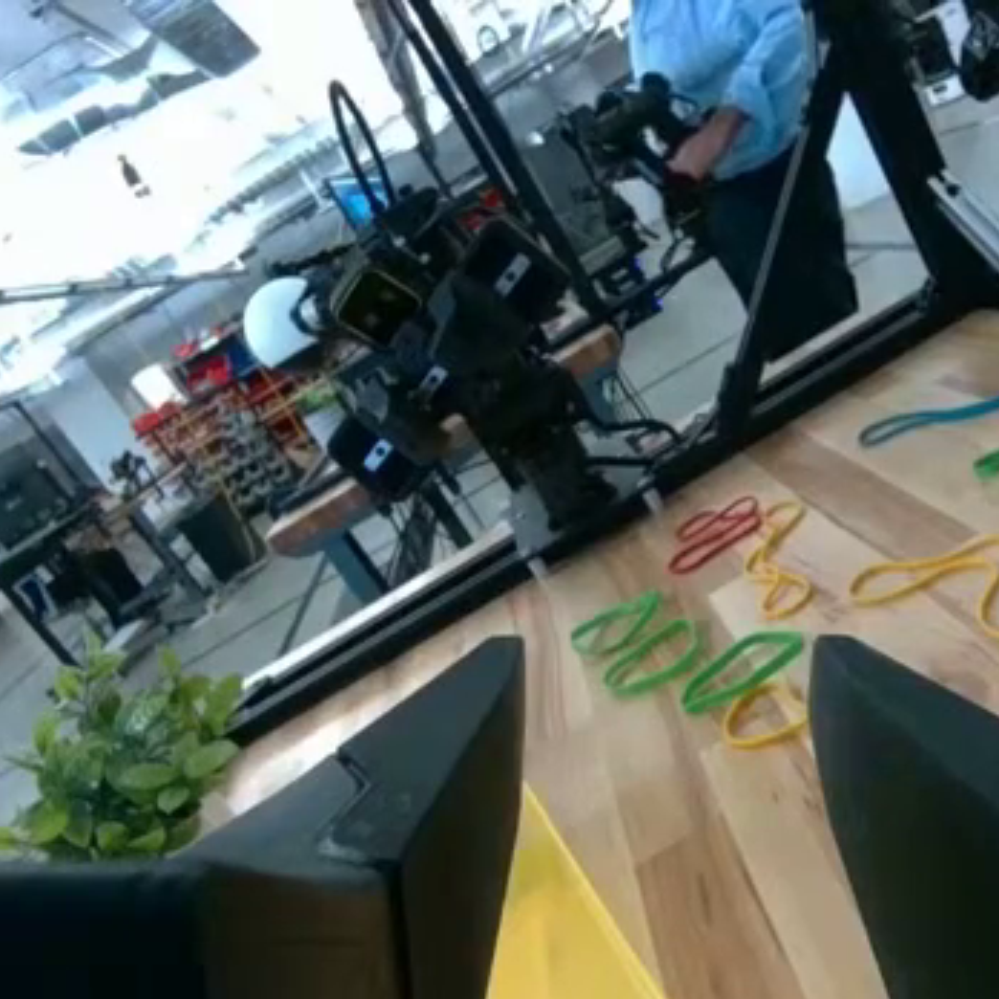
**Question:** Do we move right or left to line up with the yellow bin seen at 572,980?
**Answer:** left

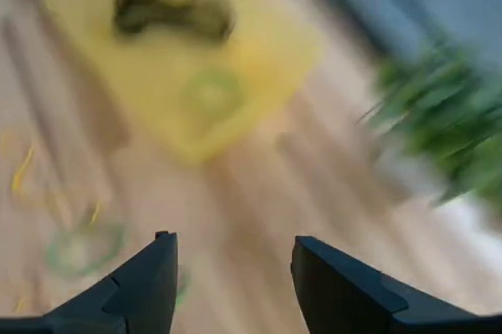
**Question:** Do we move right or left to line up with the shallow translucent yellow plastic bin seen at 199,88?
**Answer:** left

